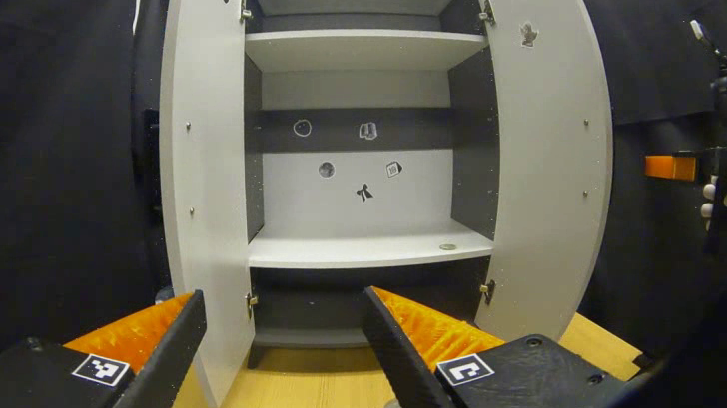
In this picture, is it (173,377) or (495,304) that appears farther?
(495,304)

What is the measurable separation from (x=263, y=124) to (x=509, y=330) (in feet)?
2.31

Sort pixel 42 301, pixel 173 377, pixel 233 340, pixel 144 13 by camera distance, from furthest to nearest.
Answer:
1. pixel 144 13
2. pixel 42 301
3. pixel 233 340
4. pixel 173 377

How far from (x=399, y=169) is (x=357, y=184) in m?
0.11

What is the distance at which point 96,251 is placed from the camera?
727 millimetres

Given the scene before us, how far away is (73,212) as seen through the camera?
2.088ft

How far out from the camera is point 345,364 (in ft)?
2.13

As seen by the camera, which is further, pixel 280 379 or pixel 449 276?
pixel 449 276

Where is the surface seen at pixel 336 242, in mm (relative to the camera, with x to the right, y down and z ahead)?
(-52, 88, 627)

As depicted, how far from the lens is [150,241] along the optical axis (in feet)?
3.17

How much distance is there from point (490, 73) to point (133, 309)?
133.1cm

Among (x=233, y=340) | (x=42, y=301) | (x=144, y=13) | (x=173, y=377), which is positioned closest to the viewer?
(x=173, y=377)

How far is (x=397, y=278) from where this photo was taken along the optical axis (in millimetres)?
809

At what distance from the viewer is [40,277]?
51.2 centimetres

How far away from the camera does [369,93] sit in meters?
0.71

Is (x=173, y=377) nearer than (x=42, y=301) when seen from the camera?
Yes

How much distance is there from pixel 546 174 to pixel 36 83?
1136mm

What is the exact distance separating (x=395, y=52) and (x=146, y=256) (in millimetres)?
1108

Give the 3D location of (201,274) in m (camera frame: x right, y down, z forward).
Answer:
(-0.165, 0.092, 0.301)

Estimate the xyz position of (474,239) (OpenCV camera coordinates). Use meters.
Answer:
(0.227, 0.087, 0.618)

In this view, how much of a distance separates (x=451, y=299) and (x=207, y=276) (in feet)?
1.91

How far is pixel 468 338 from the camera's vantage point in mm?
106

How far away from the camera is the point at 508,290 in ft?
1.63
